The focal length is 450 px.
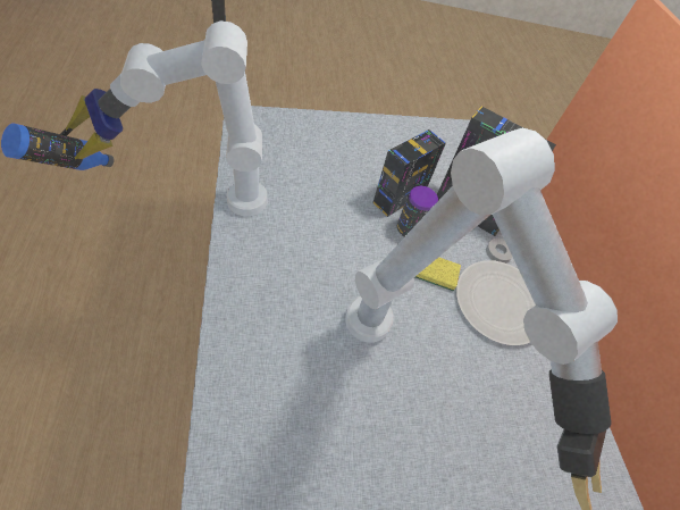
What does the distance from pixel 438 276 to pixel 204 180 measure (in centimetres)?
156.8

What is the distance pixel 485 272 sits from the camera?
3.795 ft

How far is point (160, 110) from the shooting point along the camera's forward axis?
253.4 cm

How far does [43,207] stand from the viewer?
2.084m

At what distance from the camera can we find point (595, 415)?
57.4cm

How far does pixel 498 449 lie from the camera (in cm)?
92.5

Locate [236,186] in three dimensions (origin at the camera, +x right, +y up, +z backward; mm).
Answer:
(-255, 172, -1118)

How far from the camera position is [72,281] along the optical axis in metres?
1.905

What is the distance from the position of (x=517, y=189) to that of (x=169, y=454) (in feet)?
5.089

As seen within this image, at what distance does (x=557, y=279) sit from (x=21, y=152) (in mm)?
998

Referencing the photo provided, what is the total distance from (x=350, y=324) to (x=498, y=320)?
0.376 m

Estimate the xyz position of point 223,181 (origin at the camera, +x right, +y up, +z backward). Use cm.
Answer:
(-31.7, 20.4, -122.6)

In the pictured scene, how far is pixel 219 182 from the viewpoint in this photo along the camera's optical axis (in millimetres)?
1223

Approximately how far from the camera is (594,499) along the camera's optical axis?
2.935ft

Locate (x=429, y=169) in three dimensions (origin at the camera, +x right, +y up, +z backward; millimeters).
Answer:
(245, 233, -1189)

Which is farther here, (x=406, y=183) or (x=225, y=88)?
(x=406, y=183)

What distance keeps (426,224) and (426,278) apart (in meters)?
0.491

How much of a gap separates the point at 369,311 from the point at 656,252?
84.4 cm

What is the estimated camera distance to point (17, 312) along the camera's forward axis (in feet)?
5.923
